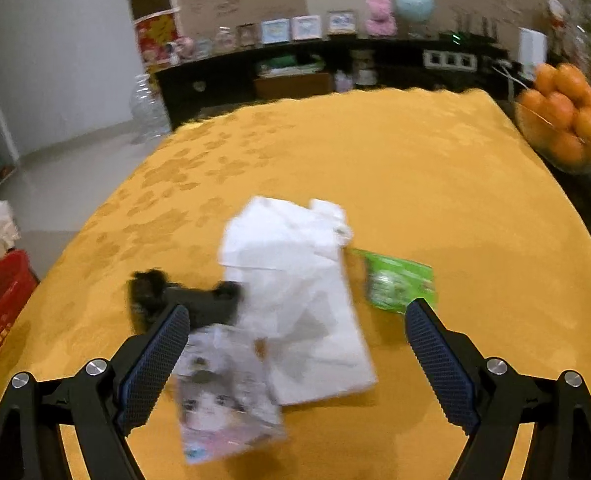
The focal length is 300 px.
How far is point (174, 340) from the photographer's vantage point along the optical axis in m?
0.10

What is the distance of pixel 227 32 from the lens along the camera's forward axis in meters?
1.19

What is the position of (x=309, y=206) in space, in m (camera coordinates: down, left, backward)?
(-0.032, -0.013, -0.291)

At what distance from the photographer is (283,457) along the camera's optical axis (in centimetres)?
13.1

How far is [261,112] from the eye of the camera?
525mm

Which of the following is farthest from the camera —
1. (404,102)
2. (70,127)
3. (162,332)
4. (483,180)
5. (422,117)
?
(70,127)

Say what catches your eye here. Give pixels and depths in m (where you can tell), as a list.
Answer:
- white tissue (300, 286): 0.196 m
- green snack packet (395, 284): 0.183 m
- crumpled black bag (181, 296)
- cartoon-printed wrapper (226, 409): 0.132 m
- yellow tablecloth (399, 156): 0.344 m

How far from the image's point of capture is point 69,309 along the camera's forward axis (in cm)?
22.5

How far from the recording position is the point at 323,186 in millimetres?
315

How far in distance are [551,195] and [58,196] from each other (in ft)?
6.97

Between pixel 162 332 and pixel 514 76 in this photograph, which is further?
pixel 514 76

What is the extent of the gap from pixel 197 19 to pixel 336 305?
1.93 m

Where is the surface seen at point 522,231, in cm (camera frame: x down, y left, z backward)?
(-0.5, -20.3, -21.9)

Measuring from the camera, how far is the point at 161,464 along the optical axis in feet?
0.42

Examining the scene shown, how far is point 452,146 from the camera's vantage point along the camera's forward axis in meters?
0.35

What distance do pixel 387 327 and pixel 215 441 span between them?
4.87 inches

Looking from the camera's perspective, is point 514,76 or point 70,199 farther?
point 70,199

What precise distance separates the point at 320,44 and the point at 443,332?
132.5cm
